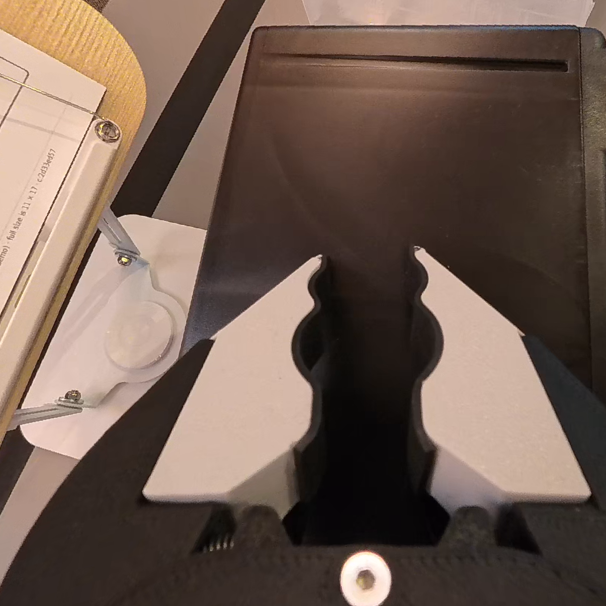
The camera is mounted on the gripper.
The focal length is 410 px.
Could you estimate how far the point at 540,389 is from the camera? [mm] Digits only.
73
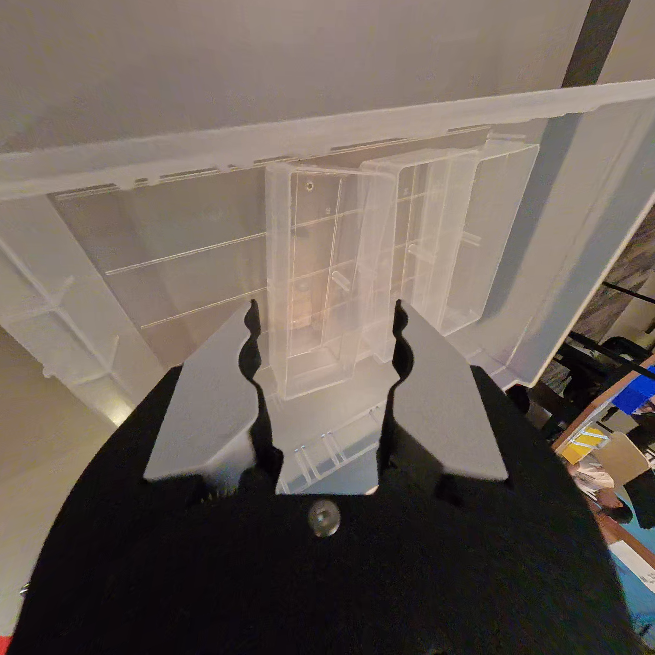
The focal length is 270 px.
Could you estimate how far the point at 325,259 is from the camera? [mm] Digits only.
190
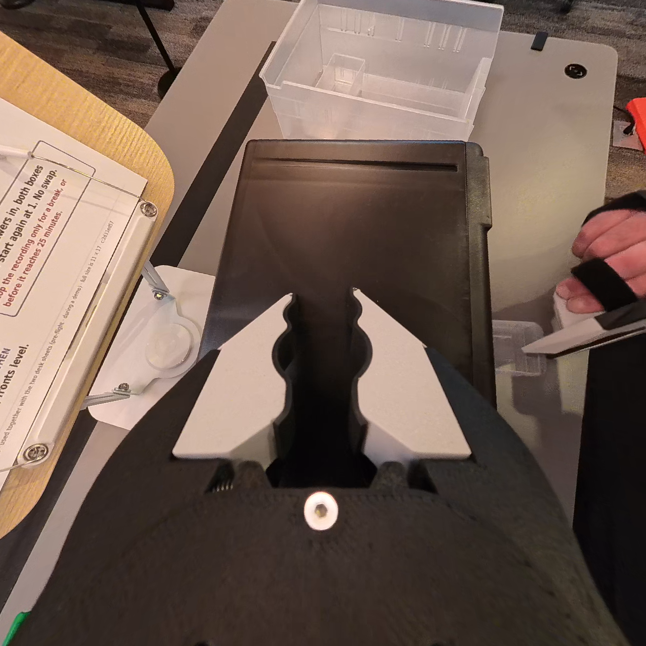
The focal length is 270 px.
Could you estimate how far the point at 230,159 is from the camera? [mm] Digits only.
460
